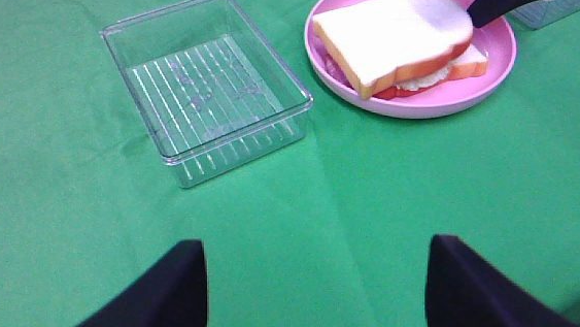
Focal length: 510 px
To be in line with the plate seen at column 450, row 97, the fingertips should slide 0.136 m right.
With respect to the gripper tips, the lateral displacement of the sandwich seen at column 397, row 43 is 0.084 m right.
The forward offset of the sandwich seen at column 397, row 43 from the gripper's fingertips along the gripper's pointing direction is 0.379 m.
